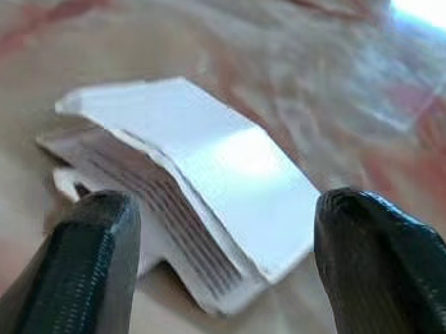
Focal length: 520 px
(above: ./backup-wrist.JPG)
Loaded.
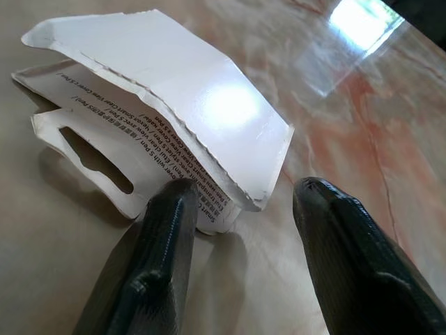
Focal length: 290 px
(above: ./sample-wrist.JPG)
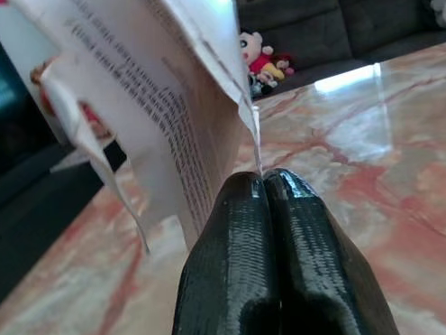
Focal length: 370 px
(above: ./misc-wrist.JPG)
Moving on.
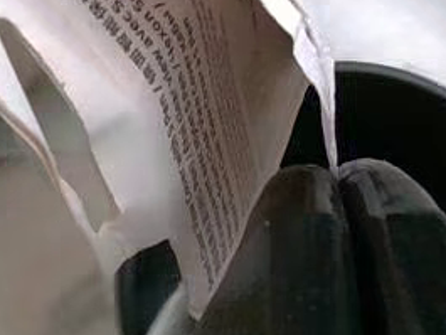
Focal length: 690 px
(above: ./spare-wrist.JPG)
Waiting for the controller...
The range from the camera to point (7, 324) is 0.707 metres.
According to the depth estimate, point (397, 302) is 0.063 metres from the camera.
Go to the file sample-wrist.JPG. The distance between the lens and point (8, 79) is 0.107 metres.
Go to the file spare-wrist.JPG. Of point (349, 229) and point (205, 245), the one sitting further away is point (205, 245).
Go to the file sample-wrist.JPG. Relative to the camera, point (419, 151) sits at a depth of 0.243 metres.
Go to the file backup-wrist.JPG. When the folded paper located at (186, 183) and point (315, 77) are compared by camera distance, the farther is point (315, 77).
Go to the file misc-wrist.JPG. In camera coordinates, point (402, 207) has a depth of 0.280 metres.
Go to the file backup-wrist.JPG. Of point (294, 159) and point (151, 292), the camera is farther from point (294, 159).
